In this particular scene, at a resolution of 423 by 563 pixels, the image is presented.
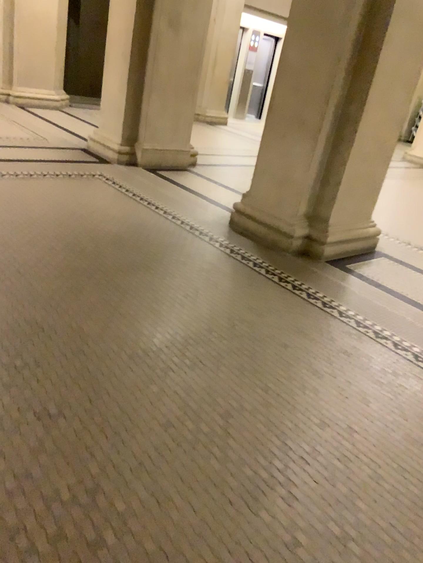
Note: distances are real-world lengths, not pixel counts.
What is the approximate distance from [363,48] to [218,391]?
2.66 meters

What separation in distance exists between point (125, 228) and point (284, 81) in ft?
5.41

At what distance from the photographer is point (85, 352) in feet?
6.72

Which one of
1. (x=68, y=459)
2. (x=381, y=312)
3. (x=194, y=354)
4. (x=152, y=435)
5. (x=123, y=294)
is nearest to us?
(x=68, y=459)

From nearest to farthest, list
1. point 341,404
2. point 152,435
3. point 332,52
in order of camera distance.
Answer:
point 152,435, point 341,404, point 332,52

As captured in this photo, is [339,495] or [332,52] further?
[332,52]

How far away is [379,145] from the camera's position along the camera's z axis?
3725mm

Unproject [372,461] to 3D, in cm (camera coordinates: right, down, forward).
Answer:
(61, 70, 177)

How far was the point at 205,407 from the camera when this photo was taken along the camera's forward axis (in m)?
1.87

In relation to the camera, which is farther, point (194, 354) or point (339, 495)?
point (194, 354)

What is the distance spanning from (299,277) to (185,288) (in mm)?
931

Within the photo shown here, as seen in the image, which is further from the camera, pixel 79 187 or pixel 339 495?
pixel 79 187

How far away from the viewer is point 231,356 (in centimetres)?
225

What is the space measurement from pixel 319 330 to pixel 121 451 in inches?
56.7

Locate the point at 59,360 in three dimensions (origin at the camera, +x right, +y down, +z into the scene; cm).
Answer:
(-63, 36, 196)

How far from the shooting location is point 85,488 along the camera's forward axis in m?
1.43

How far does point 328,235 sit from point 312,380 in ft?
6.08

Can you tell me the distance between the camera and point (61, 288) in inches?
99.1

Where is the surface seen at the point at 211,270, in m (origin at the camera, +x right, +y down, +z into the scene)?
(0.01, -0.03, 3.14)

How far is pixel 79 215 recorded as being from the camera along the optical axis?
3.61 m

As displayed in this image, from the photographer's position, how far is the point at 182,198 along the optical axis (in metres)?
4.66

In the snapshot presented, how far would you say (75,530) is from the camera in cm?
129

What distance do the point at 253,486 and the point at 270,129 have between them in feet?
9.46
